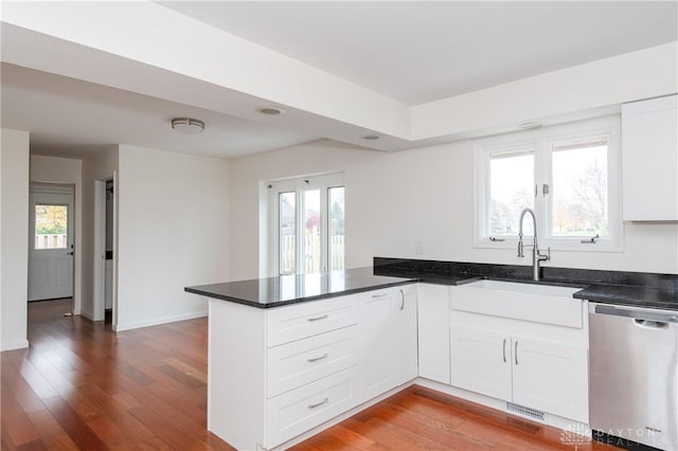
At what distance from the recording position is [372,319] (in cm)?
277

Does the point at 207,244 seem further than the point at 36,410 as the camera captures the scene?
Yes

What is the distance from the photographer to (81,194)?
20.0 feet

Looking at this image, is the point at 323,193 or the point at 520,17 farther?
the point at 323,193

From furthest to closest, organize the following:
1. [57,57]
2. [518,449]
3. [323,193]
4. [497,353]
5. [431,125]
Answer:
[323,193], [431,125], [497,353], [518,449], [57,57]

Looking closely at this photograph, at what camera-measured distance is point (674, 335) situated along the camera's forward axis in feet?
6.84

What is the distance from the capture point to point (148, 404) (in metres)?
2.83

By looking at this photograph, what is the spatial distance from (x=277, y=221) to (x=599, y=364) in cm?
407

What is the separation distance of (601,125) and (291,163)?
3309 millimetres

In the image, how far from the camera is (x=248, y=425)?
2.20 meters

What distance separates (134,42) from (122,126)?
102 inches

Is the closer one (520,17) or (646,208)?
(520,17)

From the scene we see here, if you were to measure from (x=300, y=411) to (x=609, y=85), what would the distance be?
9.11ft

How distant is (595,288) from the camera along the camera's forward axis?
103 inches

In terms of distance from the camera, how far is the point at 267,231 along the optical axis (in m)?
5.57

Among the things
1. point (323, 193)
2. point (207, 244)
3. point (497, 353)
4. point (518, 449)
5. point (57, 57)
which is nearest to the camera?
point (57, 57)

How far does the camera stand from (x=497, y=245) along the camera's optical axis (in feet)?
10.8

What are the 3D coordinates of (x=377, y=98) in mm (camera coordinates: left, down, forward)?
(-311, -1017, 3199)

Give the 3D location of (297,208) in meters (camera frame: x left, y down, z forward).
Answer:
(0.54, -0.23, 5.18)

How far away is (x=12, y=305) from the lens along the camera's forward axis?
4332mm

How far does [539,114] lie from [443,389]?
2142mm

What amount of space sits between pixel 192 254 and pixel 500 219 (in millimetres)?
4143

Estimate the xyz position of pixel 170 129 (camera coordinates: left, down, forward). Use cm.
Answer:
(180, -102, 424)
